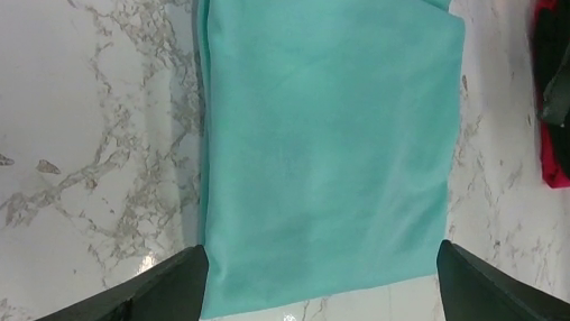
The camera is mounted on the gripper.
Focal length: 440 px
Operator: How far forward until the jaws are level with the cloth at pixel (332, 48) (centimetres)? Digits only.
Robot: 15
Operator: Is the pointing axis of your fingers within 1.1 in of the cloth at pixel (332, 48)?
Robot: Yes.
